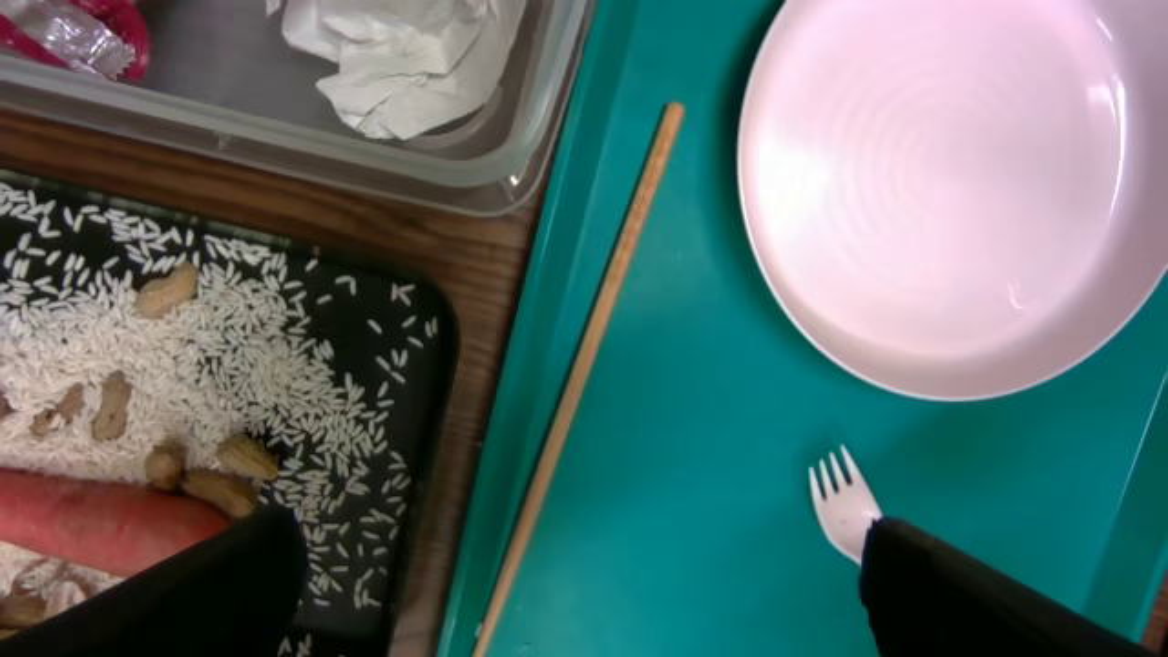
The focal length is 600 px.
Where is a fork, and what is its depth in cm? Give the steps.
Pixel: (845, 504)
Edge pixels: (820, 521), (871, 493)
Size in pixels = √((871 - 820)² + (521 - 493)²) = 58 px
Real size ≈ 2.5 cm
Depth = focal length × real size / size in pixels = 600 × 2.5 / 58 = 25.9 cm
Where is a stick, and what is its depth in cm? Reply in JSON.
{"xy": [670, 125], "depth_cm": 22.6}
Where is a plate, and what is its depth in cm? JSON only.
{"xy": [951, 146], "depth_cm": 23.7}
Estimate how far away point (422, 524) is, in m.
0.243
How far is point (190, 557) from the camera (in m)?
0.073
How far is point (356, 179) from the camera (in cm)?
21.3
